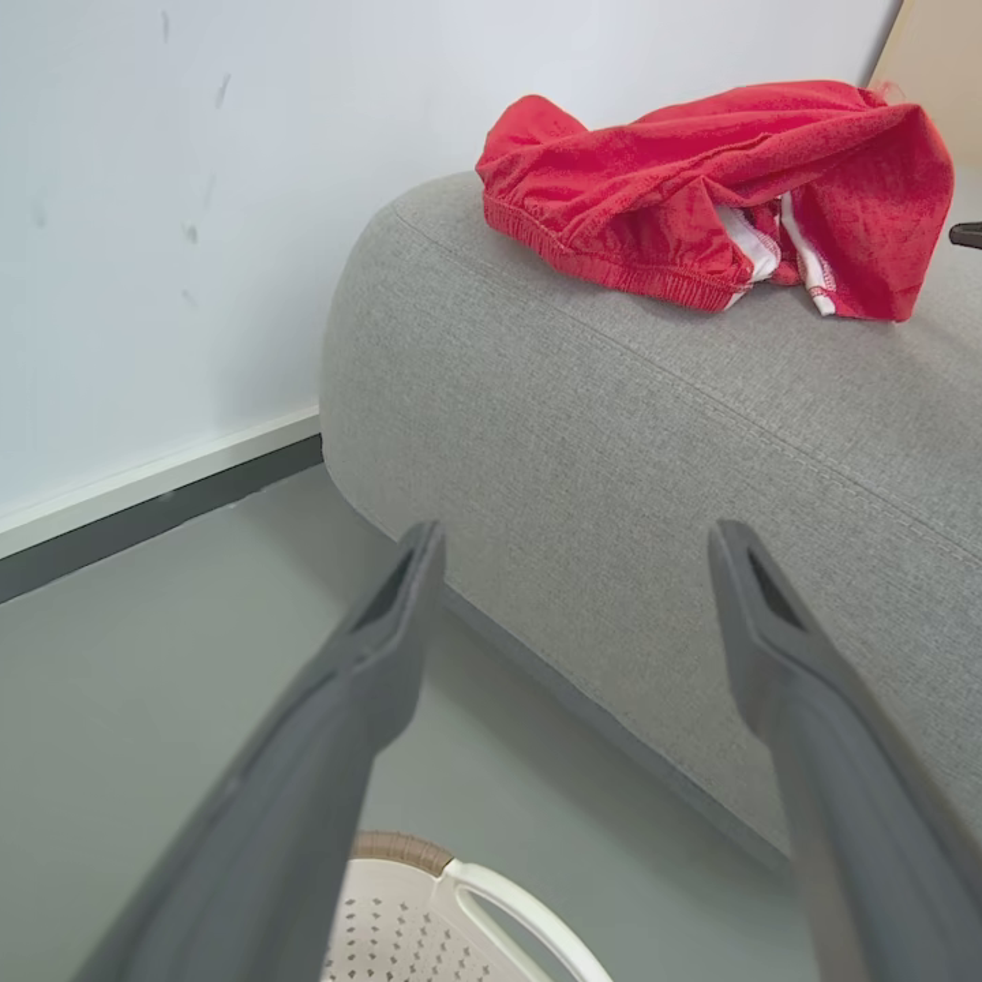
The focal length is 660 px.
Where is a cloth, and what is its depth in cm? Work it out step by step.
Position in the image: (774, 182)
Endpoints: (481, 179), (948, 206)
Size in pixels = √((948 - 481)² + (206 - 179)²) = 468 px
True size ≈ 24.8 cm
Distance = focal length × true size / size in pixels = 660 × 24.8 / 468 = 35.0 cm
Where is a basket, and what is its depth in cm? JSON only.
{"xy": [411, 936], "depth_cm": 31.7}
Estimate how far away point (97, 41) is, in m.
0.342
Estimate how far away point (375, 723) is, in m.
0.083
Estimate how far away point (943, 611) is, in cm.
29.2
